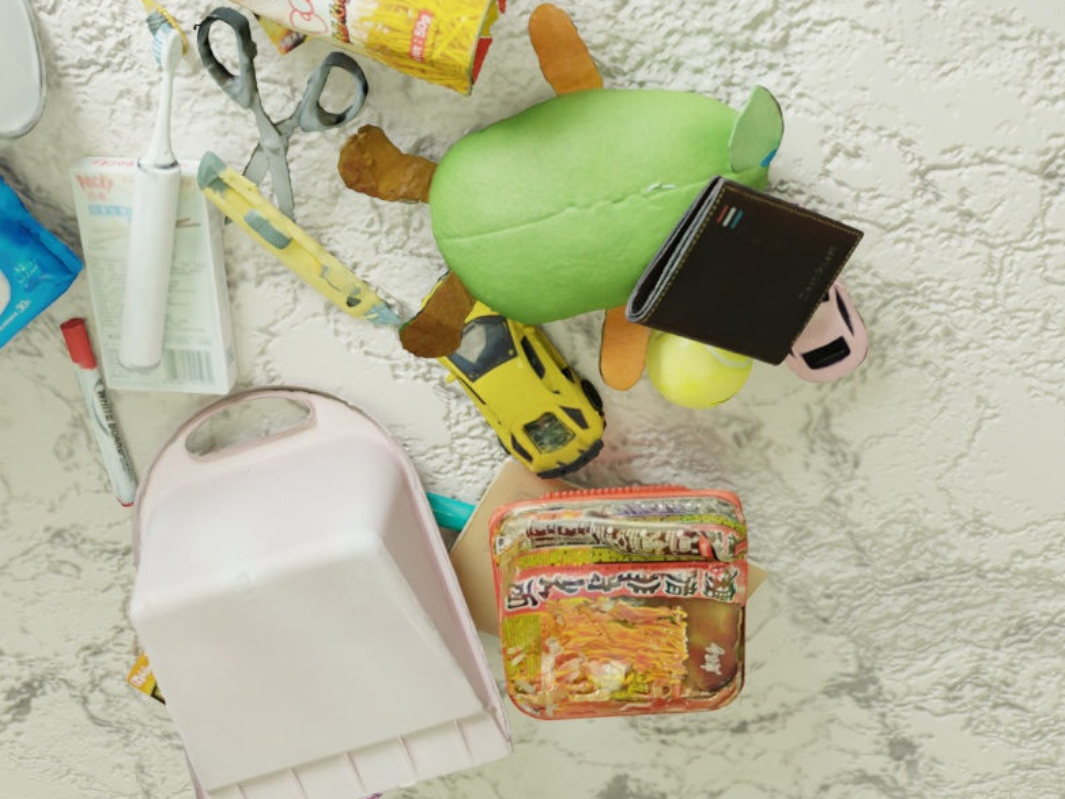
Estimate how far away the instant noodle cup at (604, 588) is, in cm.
83.5
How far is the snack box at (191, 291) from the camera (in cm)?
80.0
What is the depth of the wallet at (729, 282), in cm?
70.2
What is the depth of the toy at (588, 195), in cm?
71.8
